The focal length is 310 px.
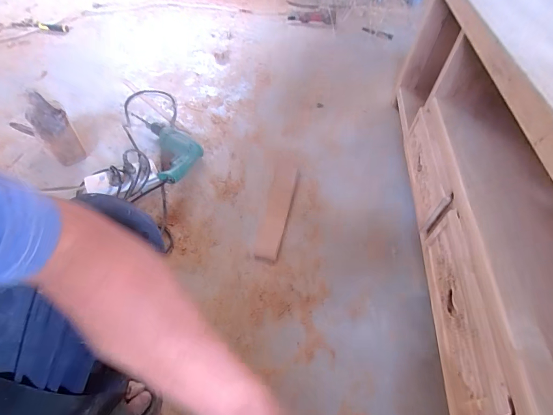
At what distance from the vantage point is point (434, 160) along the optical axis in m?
0.783

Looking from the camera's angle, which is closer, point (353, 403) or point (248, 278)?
point (353, 403)

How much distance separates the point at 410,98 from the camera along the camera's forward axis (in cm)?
127.0

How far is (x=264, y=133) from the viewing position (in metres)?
1.175

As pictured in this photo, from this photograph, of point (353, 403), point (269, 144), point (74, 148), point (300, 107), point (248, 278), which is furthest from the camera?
point (300, 107)

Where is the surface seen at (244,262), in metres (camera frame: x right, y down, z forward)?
(-0.079, 0.138, 0.768)

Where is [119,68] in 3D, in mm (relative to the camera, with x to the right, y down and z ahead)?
(-707, -625, 1381)

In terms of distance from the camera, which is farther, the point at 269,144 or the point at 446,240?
the point at 269,144

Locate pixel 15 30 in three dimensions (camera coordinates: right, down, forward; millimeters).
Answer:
(-1287, -869, 1512)

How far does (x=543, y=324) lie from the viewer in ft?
1.366

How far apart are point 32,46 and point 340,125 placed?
148.0cm

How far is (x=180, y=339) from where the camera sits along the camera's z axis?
0.818 ft

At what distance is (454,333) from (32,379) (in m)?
0.607

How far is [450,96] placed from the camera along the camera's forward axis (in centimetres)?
85.8

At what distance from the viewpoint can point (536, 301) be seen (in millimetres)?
431

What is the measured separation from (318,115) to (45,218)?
3.790 feet

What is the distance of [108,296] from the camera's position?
0.241 meters

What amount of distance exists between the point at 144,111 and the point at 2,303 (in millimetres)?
1048

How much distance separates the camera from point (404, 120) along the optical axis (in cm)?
129.1

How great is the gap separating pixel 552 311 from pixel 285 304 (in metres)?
0.464

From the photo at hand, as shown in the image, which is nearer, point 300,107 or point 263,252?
point 263,252

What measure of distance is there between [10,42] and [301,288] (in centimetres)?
178.8

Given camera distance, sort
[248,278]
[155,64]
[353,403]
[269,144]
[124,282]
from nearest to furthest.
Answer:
[124,282] → [353,403] → [248,278] → [269,144] → [155,64]
